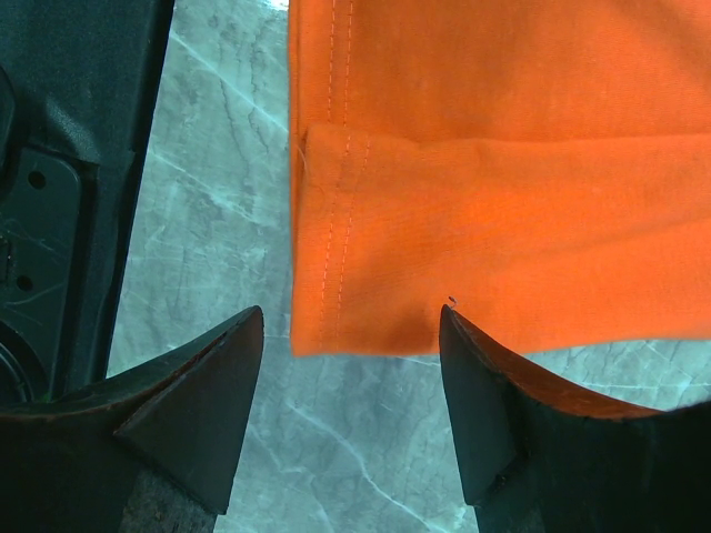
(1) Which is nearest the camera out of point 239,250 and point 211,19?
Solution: I'd say point 211,19.
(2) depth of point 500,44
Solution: Close to 0.150 m.
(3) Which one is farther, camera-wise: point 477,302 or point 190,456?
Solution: Point 477,302, by depth.
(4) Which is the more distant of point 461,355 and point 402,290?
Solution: Point 402,290, by depth.
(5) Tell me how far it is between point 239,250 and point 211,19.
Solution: I get 0.081 m.
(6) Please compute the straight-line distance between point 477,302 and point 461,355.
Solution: They're about 0.067 m apart.
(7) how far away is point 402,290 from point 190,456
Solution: Around 0.101 m, point to point.
